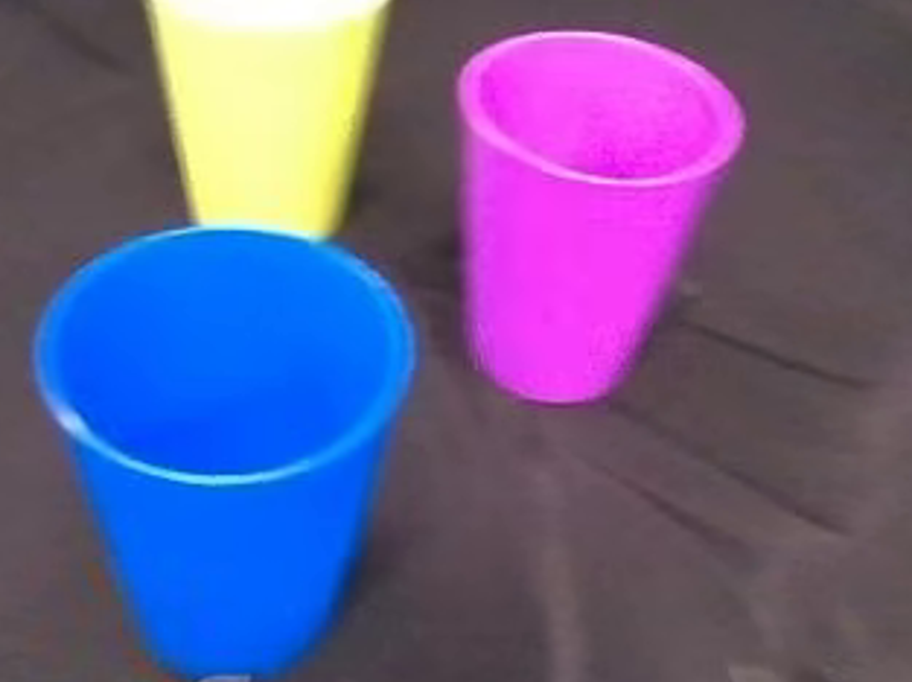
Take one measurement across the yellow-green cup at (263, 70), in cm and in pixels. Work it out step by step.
Actual span ≈ 5.8 cm
Edge pixels: (156, 59), (373, 83)
Span in the image = √((373 − 156)² + (83 − 59)²) = 218 px
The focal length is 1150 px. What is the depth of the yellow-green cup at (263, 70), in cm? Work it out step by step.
Depth = focal length × actual span / span in the image = 1150 × 5.8 / 218 = 30.6 cm
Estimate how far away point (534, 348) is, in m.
0.295
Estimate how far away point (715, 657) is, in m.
0.262
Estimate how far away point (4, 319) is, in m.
0.316
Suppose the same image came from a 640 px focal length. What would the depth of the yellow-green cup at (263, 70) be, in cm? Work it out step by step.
Depth = focal length × actual span / span in the image = 640 × 5.8 / 218 = 17.0 cm
